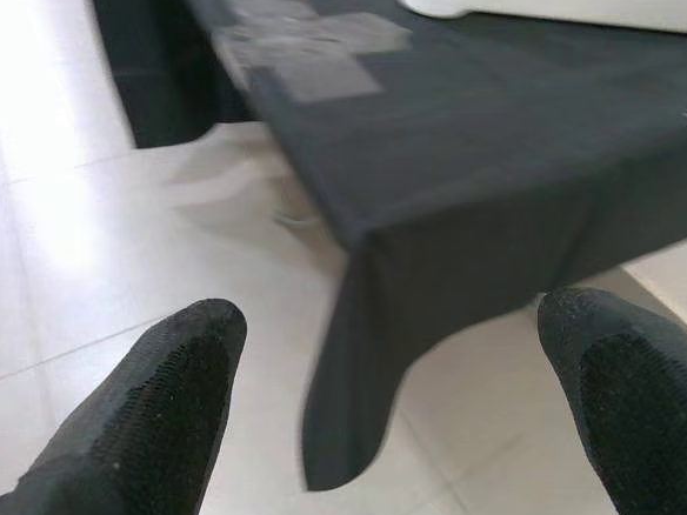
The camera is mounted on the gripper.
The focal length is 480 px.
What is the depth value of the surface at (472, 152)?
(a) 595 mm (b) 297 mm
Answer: b
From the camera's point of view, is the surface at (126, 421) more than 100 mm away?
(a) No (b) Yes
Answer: a
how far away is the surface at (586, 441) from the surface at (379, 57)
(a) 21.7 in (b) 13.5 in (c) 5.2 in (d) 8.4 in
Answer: b
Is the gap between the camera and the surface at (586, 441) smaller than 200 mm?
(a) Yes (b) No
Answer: a
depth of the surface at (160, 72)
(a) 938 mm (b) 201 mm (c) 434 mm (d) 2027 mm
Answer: a
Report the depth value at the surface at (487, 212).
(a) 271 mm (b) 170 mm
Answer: a
